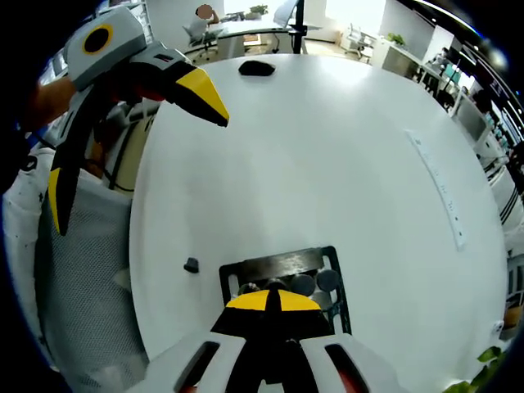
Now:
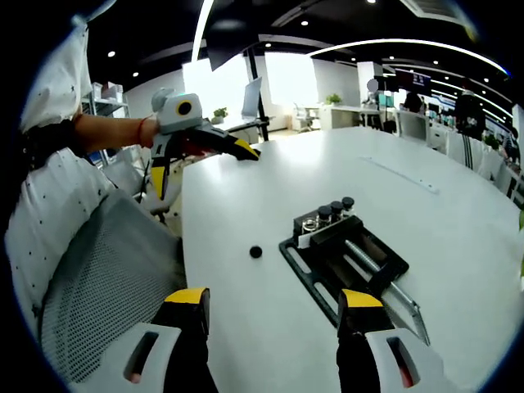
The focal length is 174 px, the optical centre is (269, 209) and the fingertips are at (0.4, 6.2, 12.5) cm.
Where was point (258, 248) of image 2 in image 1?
[196, 264]
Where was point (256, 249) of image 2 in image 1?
[193, 264]
